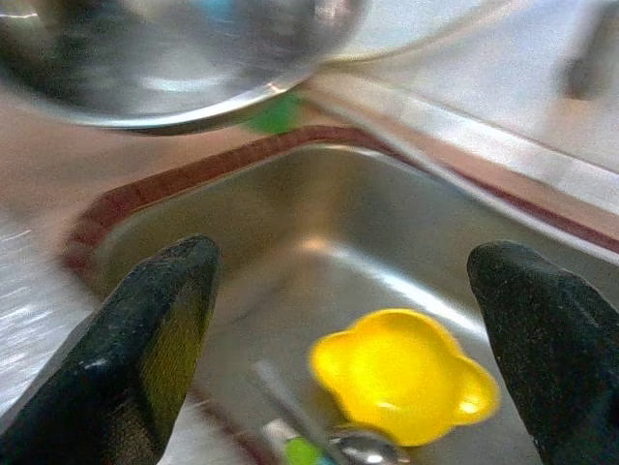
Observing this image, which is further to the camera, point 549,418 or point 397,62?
point 397,62

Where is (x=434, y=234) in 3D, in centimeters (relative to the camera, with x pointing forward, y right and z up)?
(40.4, 13.2, -0.8)

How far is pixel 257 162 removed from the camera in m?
0.34

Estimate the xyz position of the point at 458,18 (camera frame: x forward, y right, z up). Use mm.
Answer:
(388, 152, 211)

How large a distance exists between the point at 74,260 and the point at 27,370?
8.2cm

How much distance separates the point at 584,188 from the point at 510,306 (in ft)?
1.28

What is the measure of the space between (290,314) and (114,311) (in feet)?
1.13

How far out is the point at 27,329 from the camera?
145mm

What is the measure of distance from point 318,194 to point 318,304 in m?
0.12

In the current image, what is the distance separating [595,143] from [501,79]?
10.8cm

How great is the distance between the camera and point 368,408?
0.32 m

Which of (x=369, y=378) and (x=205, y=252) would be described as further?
(x=369, y=378)

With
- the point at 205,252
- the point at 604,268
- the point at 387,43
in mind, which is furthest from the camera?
the point at 387,43

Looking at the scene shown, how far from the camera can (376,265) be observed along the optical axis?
0.45 m

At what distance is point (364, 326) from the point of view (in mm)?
333

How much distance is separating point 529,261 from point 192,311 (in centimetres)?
7.2

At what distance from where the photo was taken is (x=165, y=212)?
0.913ft

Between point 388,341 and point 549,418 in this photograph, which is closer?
point 549,418

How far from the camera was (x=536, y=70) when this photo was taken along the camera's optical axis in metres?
0.37

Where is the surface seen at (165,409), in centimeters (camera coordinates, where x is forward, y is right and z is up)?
(6.8, -2.5, -3.2)

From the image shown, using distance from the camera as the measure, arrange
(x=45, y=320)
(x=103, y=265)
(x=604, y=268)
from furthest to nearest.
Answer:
(x=604, y=268) > (x=103, y=265) > (x=45, y=320)

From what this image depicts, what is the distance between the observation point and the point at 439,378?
32.3cm

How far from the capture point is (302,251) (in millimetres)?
454
